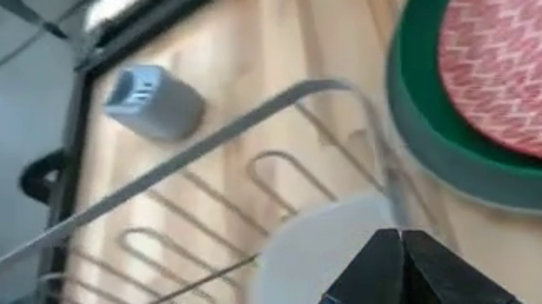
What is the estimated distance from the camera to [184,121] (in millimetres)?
546

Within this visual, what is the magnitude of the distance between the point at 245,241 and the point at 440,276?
36.9 cm

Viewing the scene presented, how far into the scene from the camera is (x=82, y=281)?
0.549 metres

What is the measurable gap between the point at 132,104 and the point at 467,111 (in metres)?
0.333

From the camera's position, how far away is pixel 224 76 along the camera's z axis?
22.20 inches

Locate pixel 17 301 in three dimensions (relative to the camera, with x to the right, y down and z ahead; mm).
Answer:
(-930, 559, 2164)

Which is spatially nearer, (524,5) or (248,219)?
(524,5)

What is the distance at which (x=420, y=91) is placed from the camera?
1.151ft

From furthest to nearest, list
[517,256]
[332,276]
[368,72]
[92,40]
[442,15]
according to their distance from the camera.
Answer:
[92,40]
[368,72]
[442,15]
[517,256]
[332,276]

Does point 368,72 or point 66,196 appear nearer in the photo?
point 368,72

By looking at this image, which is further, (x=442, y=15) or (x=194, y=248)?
(x=194, y=248)

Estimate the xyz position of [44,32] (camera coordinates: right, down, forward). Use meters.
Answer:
(-1.280, -0.686, 3.333)

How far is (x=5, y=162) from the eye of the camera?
2877 millimetres

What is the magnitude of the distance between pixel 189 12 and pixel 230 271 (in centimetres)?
36.5

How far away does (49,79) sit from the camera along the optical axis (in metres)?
3.020

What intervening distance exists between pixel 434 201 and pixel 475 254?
0.048 metres

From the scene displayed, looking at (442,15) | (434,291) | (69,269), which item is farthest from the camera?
(69,269)

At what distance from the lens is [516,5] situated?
0.341 metres

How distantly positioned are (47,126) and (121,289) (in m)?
2.463

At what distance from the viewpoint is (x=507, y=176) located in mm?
289

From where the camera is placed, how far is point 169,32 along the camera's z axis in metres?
0.677

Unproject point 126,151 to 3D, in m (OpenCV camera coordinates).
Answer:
(-0.153, -0.001, 0.616)

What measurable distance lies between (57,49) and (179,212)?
2905 millimetres
